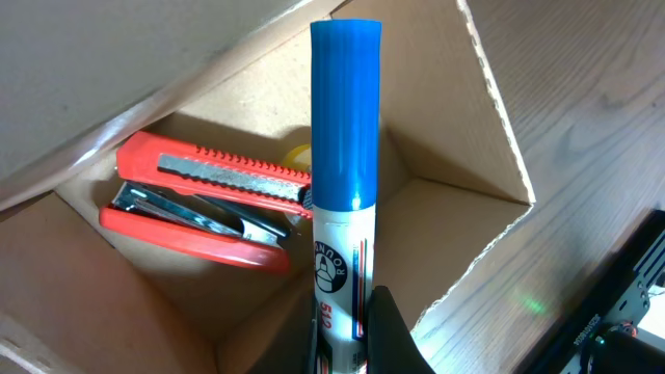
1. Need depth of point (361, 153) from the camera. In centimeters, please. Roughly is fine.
7 cm
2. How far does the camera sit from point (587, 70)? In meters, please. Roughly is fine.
0.32 m
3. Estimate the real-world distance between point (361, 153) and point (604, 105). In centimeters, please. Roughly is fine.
39 cm
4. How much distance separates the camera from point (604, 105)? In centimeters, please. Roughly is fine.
34 cm
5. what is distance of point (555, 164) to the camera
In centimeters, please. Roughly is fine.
33 cm
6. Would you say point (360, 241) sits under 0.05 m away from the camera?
Nope
